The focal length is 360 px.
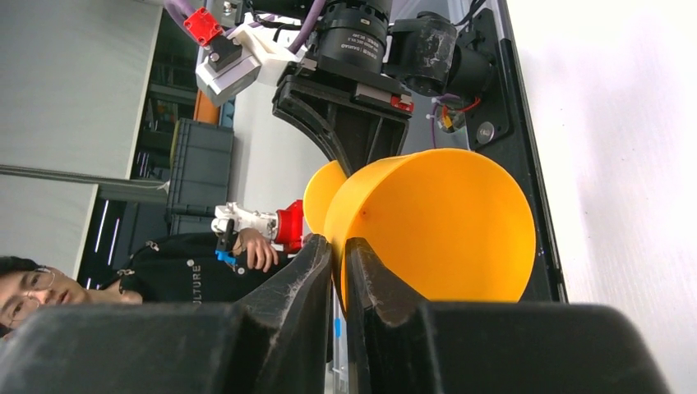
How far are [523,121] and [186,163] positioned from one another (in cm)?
204.4

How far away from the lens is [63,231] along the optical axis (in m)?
2.161

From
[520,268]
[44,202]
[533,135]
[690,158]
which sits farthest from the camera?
[44,202]

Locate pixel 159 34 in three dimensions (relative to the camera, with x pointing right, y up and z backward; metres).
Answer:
(-1.444, 1.243, -2.715)

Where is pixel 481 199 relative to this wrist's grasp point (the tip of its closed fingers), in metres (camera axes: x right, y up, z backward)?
(0.067, 0.016, -0.019)

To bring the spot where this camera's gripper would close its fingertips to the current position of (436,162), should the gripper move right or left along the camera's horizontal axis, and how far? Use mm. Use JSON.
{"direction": "right", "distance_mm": 45}

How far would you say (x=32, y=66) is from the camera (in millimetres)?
2271

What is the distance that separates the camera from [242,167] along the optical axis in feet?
7.477

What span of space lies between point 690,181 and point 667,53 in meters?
0.114

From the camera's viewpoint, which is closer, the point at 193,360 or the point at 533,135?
the point at 193,360

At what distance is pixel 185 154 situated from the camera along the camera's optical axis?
6.925 feet

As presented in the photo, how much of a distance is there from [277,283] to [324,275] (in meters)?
0.021

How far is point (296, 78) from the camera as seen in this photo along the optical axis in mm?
245

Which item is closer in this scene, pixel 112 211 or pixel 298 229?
pixel 298 229

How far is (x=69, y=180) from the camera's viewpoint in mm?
2226

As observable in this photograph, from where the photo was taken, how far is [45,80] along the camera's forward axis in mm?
2284

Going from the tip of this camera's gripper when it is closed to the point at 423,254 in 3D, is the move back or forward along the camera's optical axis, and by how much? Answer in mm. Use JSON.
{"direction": "forward", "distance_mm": 33}

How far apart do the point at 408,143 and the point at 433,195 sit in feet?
1.627

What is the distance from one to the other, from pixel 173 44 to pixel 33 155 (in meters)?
1.315

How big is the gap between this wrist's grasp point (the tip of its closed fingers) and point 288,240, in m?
0.959

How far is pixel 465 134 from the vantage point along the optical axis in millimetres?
516

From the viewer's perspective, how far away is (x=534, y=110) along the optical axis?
41.1 centimetres

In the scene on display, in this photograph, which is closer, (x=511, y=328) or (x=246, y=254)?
(x=511, y=328)

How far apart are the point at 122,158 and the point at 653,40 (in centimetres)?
272.0

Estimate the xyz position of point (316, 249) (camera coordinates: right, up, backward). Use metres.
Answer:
(-0.009, -0.018, -0.116)

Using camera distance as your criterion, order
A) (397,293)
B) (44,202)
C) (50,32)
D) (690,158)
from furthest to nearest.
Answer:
(50,32) > (44,202) > (690,158) > (397,293)

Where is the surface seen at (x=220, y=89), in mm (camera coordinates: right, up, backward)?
(-88, 74, -248)
